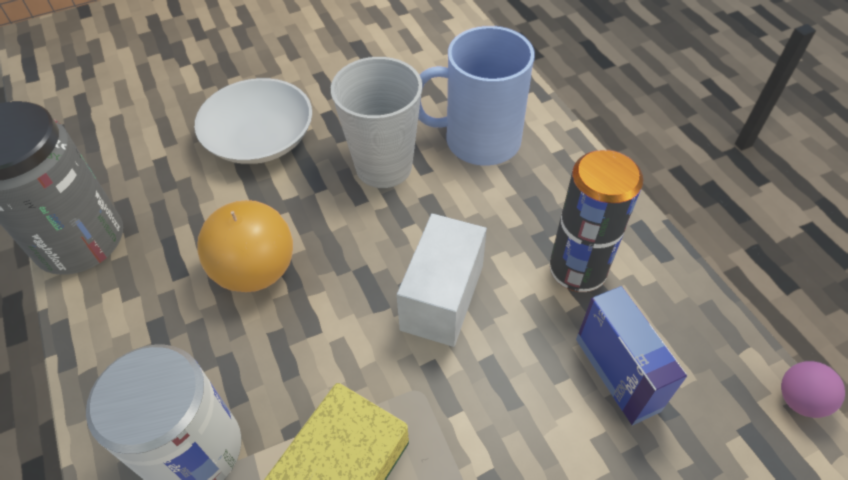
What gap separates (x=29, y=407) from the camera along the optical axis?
1.499 metres

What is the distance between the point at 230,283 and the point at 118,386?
0.147 m

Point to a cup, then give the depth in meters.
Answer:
(379, 135), 0.591 meters

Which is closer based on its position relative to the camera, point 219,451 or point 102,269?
point 219,451

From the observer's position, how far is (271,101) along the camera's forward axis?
0.724 metres

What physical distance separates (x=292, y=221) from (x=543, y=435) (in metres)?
0.309

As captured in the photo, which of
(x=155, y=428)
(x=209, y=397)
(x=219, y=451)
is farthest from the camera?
(x=219, y=451)

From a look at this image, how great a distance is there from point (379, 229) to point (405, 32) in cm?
30.7

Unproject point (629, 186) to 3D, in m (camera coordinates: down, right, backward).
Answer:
(-0.040, 0.153, -0.485)

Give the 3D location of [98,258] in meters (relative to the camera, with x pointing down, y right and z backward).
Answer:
(0.017, -0.300, -0.603)

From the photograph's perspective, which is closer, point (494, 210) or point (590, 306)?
point (590, 306)

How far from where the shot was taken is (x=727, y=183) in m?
1.864

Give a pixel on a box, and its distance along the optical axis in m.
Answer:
(441, 279), 0.526 m

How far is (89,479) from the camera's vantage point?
19.57 inches

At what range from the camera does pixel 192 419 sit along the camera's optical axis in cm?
41.2

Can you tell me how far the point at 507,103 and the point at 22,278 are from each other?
1.586 m

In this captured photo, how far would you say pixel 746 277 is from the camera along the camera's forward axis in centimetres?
167.7

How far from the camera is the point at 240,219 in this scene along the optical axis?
54.8 cm

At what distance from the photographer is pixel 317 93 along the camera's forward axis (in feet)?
2.459
